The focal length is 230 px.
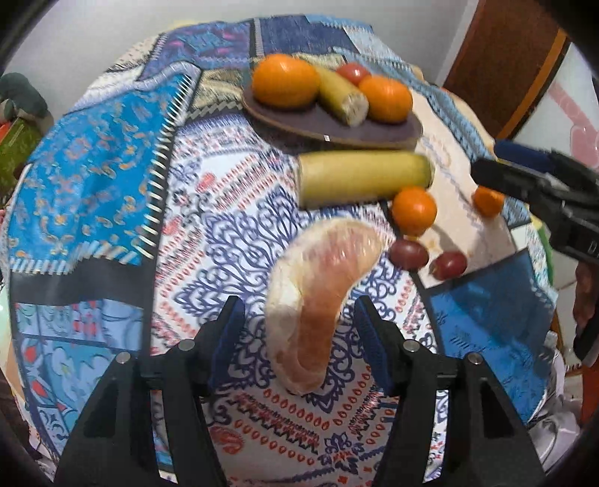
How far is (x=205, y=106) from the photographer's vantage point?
0.204 m

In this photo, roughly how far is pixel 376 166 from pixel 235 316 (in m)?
0.131

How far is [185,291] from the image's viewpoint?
0.123 metres

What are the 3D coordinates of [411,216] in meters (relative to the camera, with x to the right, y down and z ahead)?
(0.076, -0.017, 0.143)

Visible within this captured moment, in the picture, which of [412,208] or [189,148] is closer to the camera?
[412,208]

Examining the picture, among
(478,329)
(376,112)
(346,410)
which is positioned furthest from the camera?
(376,112)

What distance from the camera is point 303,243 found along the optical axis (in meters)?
0.126

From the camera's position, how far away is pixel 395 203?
0.153m

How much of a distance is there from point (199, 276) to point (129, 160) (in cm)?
14.4

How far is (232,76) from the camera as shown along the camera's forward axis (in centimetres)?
25.1

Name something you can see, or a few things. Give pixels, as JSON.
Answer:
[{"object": "patchwork blanket", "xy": [93, 180]}]

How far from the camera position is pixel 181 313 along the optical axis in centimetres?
11.6

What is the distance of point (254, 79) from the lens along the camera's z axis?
0.176 m

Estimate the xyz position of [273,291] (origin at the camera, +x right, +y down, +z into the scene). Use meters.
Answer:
(-0.013, 0.025, 0.112)

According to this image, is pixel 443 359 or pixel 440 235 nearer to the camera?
pixel 443 359

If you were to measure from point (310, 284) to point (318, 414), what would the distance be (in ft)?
0.235

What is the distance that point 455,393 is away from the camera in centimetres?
5.1

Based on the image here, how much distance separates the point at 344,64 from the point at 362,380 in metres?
0.315
